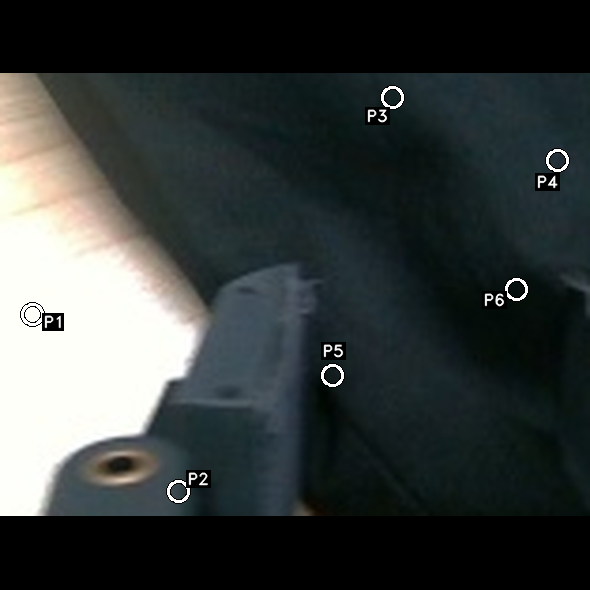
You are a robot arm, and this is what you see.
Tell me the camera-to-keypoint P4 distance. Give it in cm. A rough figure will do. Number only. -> 13
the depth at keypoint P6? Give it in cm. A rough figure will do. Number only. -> 11
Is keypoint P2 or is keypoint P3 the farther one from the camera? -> keypoint P3
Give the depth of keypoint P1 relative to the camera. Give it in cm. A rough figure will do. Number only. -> 12
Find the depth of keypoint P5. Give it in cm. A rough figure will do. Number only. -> 10
